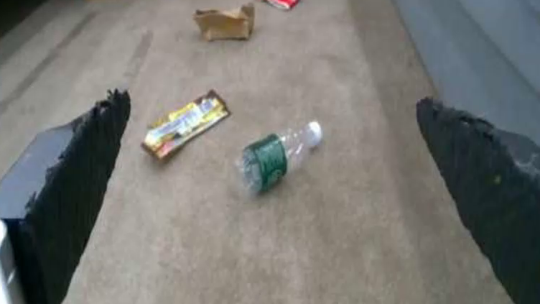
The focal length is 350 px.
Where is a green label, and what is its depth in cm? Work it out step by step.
Location: (268, 150)
Opposite edges: (259, 165), (286, 157)
Apparent span = √((286 - 259)² + (165 - 157)²) = 28 px
Physical span ≈ 4.8 cm
Distance = focal length × physical span / apparent span = 350 × 4.8 / 28 = 60.0 cm
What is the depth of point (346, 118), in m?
0.718
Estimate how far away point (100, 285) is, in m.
0.527
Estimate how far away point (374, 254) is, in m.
0.499
